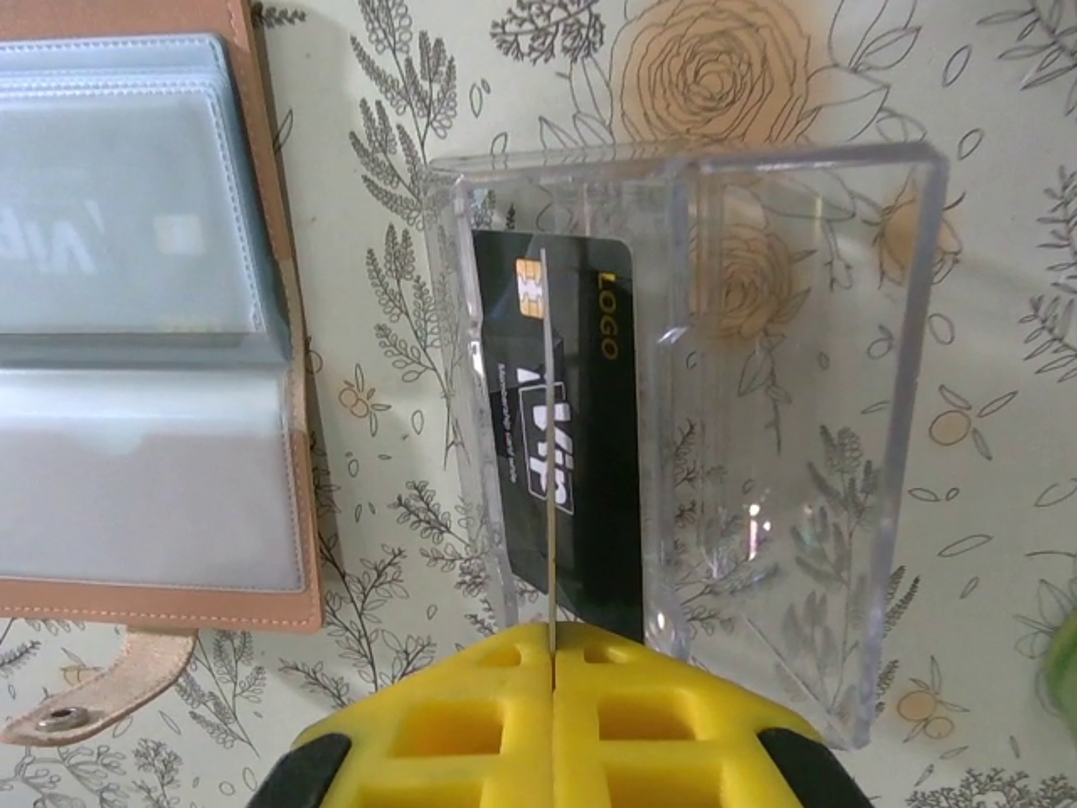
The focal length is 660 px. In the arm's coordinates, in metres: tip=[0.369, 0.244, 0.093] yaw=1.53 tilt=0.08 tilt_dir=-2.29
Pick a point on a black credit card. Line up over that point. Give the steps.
Black credit card: pixel (581, 457)
Going straight down, the gripper lands at: (561, 494)
Error right in the image ≈ 0.005 m
Error up in the image ≈ 0.010 m
Image right, in the arm's axes = (cos(yaw), sin(yaw)) = (cos(1.53), sin(1.53)) = (0.041, 0.999)
Image up, in the arm's axes = (-sin(yaw), cos(yaw)) = (-0.999, 0.041)
Move = error right * image right + error up * image up = 0.005 * (0.041, 0.999) + 0.010 * (-0.999, 0.041) = (-0.010, 0.005) m
Target = tip + move = (0.369, 0.244) + (-0.010, 0.005) = (0.359, 0.249) m
Distance to move = sqrt((-0.010)^2 + 0.005^2) = 0.011 m
Lined up to begin with (within 0.02 m)? 0.011 < 0.02, so yes
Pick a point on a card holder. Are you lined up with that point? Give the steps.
Card holder: pixel (295, 423)
Going straight down, the gripper lands at: (561, 494)
Error right in the image ≈ -0.068 m
Error up in the image ≈ 0.002 m
Image right, in the arm's axes = (cos(yaw), sin(yaw)) = (cos(1.53), sin(1.53)) = (0.041, 0.999)
Image up, in the arm's axes = (-sin(yaw), cos(yaw)) = (-0.999, 0.041)
Move = error right * image right + error up * image up = -0.068 * (0.041, 0.999) + 0.002 * (-0.999, 0.041) = (-0.005, -0.068) m
Target = tip + move = (0.369, 0.244) + (-0.005, -0.068) = (0.364, 0.176) m
Distance to move = sqrt((-0.005)^2 + (-0.068)^2) = 0.068 m
Lined up (within 0.02 m)? 0.068 >= 0.02, so no
